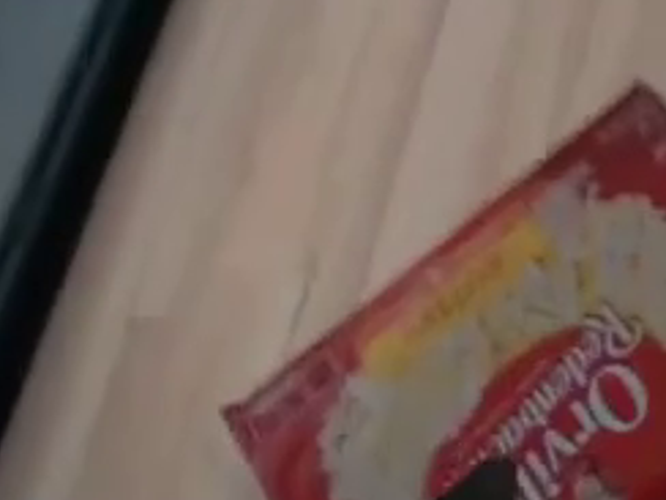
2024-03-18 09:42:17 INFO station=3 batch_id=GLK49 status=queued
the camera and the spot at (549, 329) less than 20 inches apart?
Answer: yes
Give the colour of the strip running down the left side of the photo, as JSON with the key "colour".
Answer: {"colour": "black"}
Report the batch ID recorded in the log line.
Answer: The batch ID is GLK49.
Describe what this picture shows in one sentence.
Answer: A mostly red Orville Redenbacher's popcorn bag lies on a light wood-grain surface, with a dark strip running along the left side.
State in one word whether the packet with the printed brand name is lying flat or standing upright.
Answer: Flat
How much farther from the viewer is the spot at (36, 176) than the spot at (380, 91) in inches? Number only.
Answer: 2
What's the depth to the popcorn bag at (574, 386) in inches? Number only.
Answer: 9
